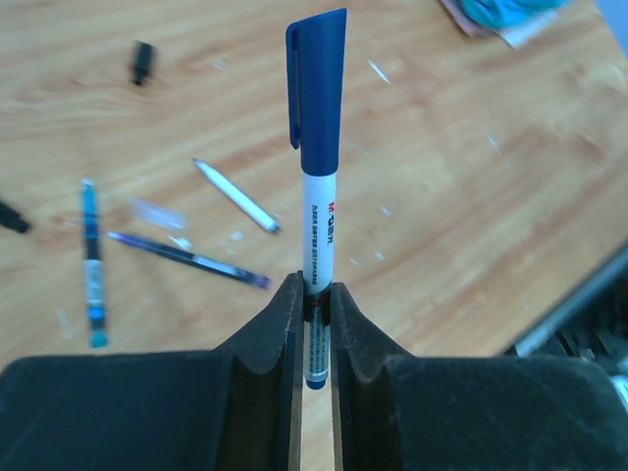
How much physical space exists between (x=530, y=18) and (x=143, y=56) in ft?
1.329

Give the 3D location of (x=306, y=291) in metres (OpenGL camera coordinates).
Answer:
(-0.005, -0.018, -0.132)

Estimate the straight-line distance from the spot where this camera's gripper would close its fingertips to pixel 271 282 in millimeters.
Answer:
163

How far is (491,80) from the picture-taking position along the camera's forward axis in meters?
0.428

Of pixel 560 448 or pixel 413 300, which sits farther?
pixel 413 300

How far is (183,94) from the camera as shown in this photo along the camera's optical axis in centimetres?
31.6

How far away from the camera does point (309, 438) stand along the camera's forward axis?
0.292 metres

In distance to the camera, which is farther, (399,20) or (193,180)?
(399,20)

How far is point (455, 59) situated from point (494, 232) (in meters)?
0.195

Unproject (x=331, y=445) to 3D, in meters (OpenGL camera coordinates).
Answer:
(0.009, -0.160, -0.295)

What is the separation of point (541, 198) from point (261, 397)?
1.462ft

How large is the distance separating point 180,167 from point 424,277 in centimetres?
23.1

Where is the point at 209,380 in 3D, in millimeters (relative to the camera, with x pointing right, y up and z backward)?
(-11, -14, -39)

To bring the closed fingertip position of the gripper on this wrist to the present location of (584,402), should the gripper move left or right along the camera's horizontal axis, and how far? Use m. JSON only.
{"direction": "right", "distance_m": 0.023}

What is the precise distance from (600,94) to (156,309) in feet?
1.868

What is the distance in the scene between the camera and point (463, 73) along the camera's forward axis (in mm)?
417

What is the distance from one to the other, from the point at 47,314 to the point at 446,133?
37.8 centimetres

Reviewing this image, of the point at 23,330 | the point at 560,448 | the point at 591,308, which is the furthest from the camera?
the point at 591,308

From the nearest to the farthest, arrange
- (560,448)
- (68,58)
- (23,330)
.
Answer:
1. (560,448)
2. (23,330)
3. (68,58)

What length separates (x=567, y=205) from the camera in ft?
1.396

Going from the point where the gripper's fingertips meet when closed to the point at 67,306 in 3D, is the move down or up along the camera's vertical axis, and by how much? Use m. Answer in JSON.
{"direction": "down", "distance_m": 0.028}

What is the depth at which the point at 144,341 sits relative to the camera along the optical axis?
0.271 m

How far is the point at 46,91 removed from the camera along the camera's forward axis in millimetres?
284

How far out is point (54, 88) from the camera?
0.286 metres

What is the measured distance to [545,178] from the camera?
1.388 feet

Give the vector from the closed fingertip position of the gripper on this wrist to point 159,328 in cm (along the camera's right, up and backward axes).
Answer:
(-11.5, -4.6, -12.6)

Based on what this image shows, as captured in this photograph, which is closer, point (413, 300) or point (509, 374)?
point (509, 374)
